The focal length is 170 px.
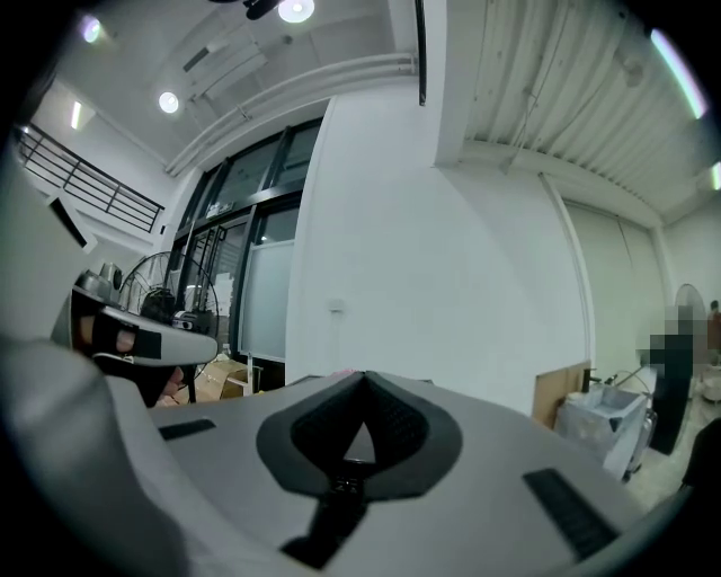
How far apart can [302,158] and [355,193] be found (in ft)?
5.753

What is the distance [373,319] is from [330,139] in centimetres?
197.4

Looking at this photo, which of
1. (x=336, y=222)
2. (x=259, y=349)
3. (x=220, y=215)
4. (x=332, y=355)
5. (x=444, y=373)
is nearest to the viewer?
(x=444, y=373)

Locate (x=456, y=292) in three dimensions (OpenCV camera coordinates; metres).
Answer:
(0.581, 0.024, 0.979)

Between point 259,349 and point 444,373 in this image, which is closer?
point 444,373

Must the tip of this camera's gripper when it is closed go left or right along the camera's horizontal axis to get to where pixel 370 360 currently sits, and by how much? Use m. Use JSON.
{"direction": "right", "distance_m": 0.049}

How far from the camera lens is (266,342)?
1541 millimetres

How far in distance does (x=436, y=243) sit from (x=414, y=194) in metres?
0.445

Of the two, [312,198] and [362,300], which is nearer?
[362,300]

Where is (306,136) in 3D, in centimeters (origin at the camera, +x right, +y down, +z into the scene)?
(-97.8, -264.2, 230.0)

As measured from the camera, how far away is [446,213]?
109.2cm

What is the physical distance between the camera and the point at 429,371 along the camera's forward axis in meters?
0.917

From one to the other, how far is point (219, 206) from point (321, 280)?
8.222 feet

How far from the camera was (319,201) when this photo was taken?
1329mm

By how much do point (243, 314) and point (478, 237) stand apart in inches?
91.28

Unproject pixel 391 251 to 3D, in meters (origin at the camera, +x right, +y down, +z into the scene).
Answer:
(0.189, -0.246, 1.113)

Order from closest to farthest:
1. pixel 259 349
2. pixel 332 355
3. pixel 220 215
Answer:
pixel 332 355
pixel 259 349
pixel 220 215

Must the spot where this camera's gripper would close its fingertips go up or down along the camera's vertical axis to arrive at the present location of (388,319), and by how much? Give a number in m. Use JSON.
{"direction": "down", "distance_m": 0.137}

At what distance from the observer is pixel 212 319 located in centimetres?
174.1

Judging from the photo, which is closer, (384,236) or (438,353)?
(438,353)

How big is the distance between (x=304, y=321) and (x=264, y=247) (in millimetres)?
1241

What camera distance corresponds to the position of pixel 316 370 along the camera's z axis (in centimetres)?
105.0

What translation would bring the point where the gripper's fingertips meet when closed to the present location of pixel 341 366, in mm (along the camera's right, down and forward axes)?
(-129, 446, 918)

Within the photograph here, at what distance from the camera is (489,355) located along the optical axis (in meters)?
0.860

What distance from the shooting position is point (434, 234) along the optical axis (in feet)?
3.539

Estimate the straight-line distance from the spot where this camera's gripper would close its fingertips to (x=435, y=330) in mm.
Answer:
982

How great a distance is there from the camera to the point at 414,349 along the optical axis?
963 mm
